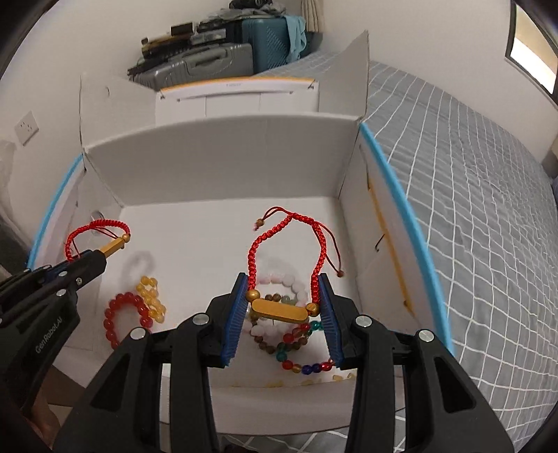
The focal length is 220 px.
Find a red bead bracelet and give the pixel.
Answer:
(122,317)

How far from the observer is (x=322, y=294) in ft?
0.334

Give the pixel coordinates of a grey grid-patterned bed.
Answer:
(470, 209)

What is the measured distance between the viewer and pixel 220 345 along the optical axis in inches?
2.53

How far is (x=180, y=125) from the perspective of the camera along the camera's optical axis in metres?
0.177

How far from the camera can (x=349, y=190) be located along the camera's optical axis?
235mm

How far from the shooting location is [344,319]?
77 mm

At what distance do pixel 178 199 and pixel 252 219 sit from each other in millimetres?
109

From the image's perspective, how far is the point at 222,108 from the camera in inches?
14.40

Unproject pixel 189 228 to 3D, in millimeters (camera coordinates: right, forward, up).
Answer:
(-119, 248, -2)

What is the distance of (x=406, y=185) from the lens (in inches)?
12.47

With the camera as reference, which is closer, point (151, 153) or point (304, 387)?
point (304, 387)

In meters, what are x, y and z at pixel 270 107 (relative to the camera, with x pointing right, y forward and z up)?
(-0.030, 0.374, 0.233)

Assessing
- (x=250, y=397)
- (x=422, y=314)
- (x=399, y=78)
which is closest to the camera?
(x=422, y=314)

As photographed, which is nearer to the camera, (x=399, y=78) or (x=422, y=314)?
(x=422, y=314)

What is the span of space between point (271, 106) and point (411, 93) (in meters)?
0.674

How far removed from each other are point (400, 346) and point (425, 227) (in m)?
0.260

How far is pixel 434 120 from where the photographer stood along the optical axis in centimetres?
55.0

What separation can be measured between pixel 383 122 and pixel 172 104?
50.8 centimetres
